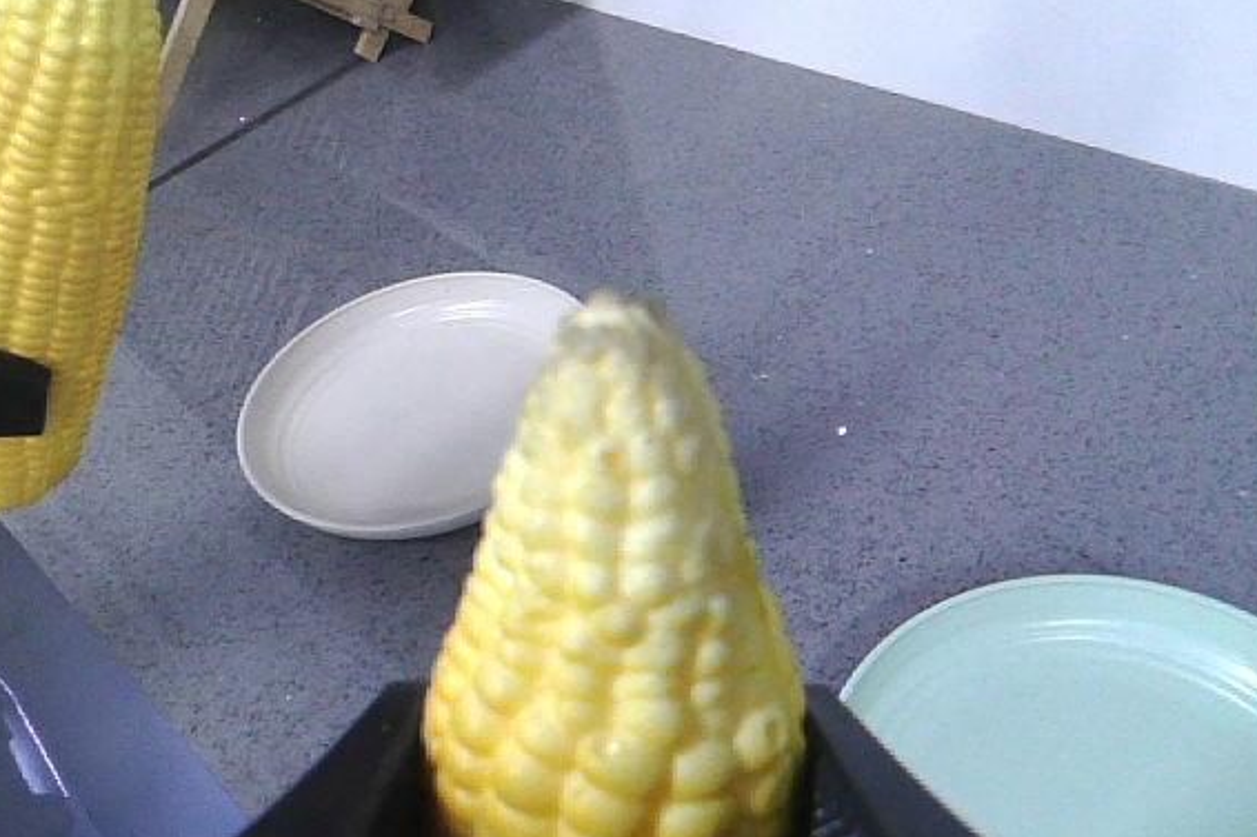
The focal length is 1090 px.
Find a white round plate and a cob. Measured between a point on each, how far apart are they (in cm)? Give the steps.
White round plate: at (378, 418), depth ~ 59.2 cm
Cob: at (616, 744), depth ~ 9.0 cm
Difference across the image ~ 13.9 cm
Depth difference = 59.2 - 9.0 = 50.2 cm
Distance = sqrt(difference across the image**2 + depth difference**2) = sqrt(13.9**2 + 50.2**2) = 52.1 cm
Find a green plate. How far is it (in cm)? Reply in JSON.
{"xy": [1118, 729], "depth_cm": 39.8}
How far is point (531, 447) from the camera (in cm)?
9.3
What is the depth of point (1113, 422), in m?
0.508
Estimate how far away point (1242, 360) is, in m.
0.521
